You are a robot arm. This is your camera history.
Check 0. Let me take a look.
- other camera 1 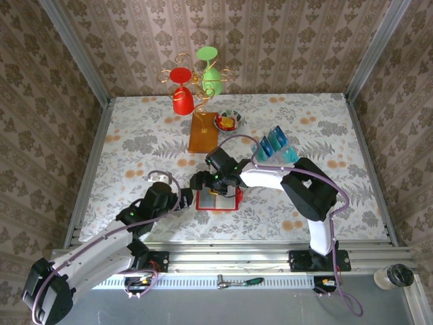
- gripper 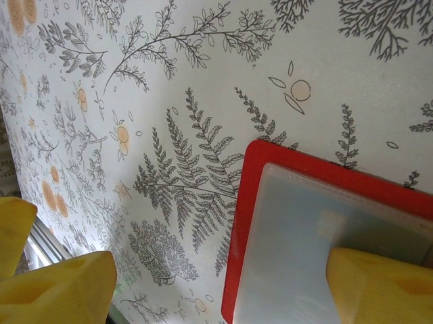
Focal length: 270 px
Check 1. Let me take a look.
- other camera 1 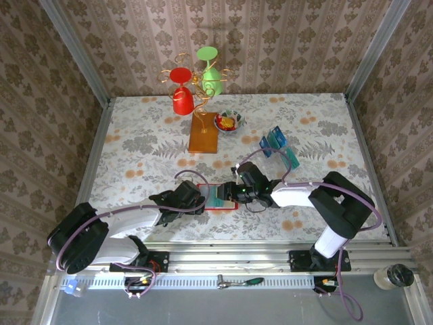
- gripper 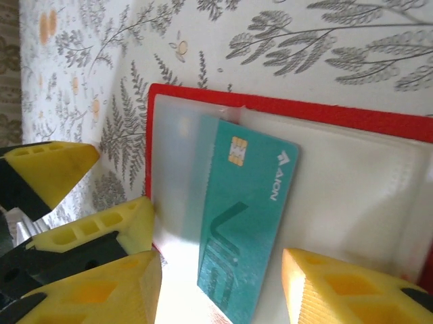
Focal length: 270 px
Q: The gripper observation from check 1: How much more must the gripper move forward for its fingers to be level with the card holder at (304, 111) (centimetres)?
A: 2.6
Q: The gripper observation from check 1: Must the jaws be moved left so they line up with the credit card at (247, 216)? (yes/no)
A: No
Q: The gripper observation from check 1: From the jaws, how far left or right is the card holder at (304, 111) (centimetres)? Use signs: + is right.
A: +3.1
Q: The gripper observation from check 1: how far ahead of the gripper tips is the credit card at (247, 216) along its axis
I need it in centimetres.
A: 2.3
